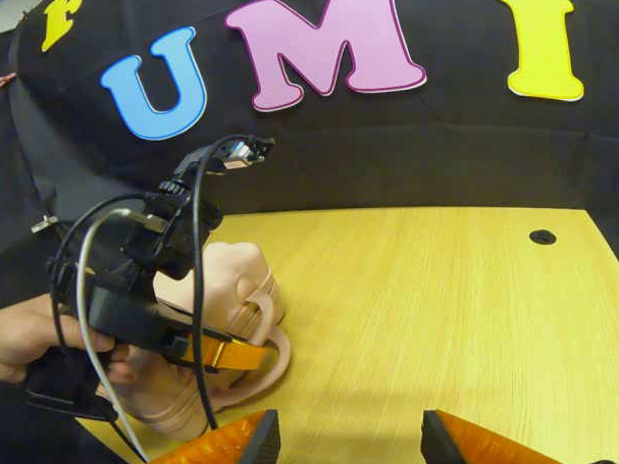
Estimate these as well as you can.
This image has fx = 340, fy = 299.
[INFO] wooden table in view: yep
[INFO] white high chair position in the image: can't see any white high chair
